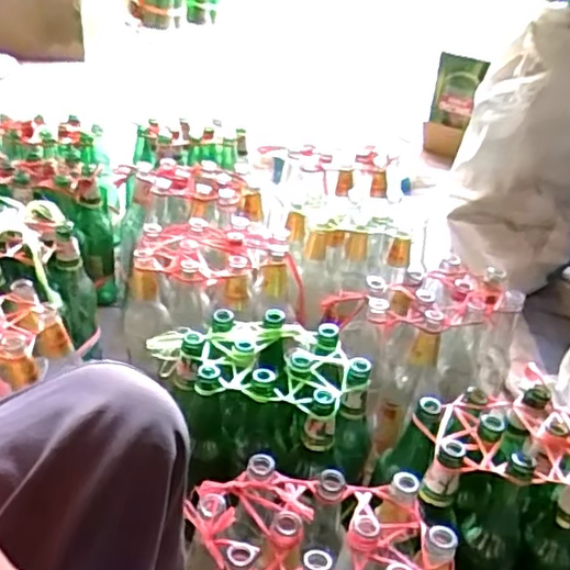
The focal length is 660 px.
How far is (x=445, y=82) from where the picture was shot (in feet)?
6.672

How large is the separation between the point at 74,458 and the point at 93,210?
0.857 metres

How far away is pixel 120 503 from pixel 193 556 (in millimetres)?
276

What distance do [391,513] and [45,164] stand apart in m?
0.864

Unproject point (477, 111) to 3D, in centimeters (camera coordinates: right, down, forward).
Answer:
(40.3, -36.0, 147.7)

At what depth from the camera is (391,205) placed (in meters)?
1.185

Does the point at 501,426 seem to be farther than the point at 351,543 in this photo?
Yes

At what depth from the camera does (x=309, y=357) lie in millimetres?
767

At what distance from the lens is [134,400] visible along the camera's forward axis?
1.396 ft

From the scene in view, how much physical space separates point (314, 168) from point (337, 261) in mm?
227

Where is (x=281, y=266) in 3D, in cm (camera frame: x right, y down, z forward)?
(-0.5, -2.5, 95.9)

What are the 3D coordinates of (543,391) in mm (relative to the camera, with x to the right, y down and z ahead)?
(288, 120, 746)

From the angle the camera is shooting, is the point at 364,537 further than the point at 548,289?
No

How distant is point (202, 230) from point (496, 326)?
1.498ft

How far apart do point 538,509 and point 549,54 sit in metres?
0.855

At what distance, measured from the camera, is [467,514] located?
72.9 centimetres

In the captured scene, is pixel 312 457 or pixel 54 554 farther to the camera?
pixel 312 457

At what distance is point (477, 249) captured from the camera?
4.499 ft

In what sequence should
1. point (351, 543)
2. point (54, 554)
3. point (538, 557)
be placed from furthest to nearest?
point (538, 557)
point (351, 543)
point (54, 554)

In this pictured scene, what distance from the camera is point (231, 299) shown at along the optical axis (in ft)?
3.119

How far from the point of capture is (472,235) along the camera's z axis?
4.525ft

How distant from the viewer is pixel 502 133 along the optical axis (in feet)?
4.321

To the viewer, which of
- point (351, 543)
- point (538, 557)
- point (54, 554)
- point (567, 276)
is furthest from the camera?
point (567, 276)
